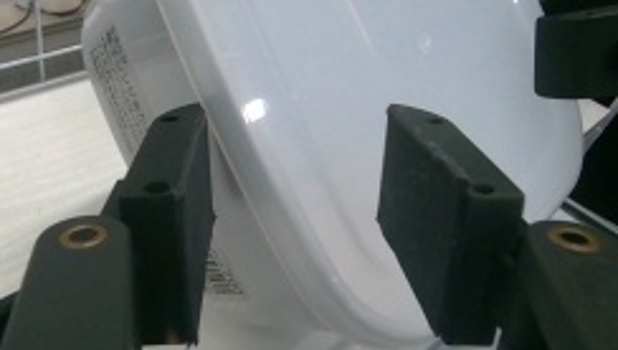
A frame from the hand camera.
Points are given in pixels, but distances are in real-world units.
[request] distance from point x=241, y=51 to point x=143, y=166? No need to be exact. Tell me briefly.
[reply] Close to 0.07 m.
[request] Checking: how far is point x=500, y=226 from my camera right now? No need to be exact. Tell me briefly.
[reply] It's 0.08 m away.
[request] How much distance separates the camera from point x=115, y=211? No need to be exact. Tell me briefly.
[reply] It's 0.08 m away.
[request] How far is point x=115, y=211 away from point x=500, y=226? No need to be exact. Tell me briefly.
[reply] My estimate is 0.06 m.
